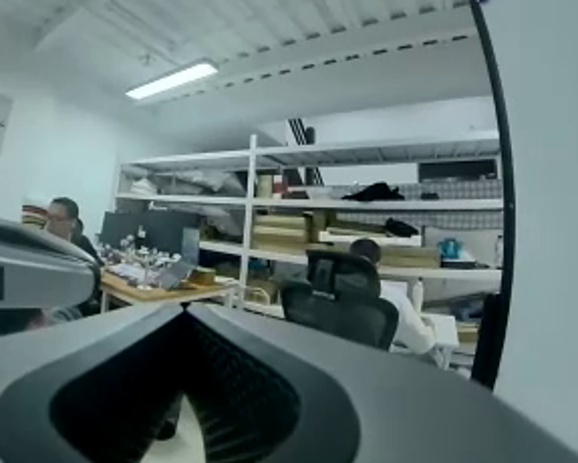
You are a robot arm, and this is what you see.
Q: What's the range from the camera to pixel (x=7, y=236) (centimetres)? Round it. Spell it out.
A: fifteen centimetres
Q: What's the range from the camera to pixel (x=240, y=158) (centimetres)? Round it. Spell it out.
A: two hundred fifty-five centimetres
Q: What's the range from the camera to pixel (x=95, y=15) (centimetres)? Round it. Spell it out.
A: one hundred fifty-nine centimetres
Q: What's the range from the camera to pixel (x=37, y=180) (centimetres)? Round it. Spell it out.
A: two hundred eighteen centimetres
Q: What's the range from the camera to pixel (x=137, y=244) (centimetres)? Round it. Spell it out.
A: two hundred fifty-six centimetres
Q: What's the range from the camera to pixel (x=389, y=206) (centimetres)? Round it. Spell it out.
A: two hundred four centimetres
